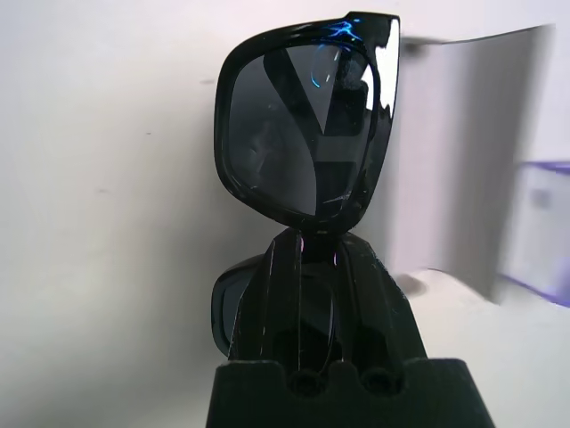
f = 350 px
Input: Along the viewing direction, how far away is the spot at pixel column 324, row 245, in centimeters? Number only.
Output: 11.7
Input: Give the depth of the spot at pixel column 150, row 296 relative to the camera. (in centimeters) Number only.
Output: 18.3
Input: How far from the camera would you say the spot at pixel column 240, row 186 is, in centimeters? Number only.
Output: 11.2
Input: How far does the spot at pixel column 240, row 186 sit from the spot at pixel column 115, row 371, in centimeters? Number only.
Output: 14.4
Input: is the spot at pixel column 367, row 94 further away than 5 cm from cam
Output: Yes
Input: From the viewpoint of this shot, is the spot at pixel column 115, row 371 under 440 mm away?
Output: Yes
